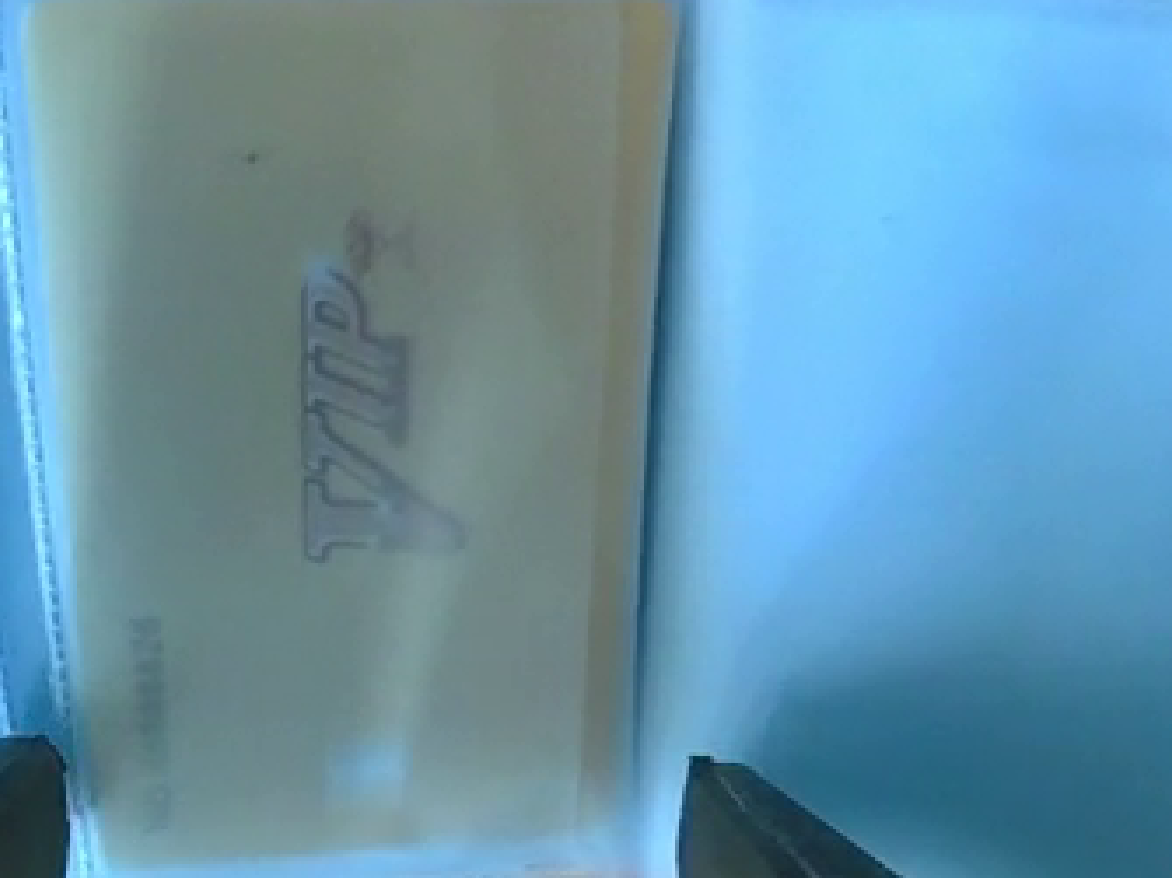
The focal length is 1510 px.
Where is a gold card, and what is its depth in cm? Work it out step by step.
Location: (344, 169)
Endpoints: (47, 428), (641, 428)
Size in pixels = 641 − 47 = 594 px
Physical size ≈ 5.3 cm
Distance = focal length × physical size / size in pixels = 1510 × 5.3 / 594 = 13.5 cm
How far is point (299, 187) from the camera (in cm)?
12.4
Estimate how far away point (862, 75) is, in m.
0.119
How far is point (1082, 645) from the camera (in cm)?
12.3
